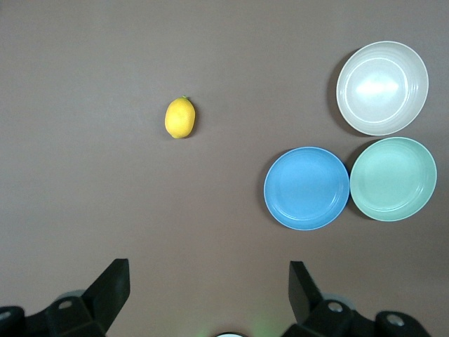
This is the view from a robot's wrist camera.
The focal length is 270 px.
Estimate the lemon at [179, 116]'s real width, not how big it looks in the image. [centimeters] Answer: 6.0 cm
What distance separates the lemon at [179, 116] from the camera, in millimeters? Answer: 565 mm
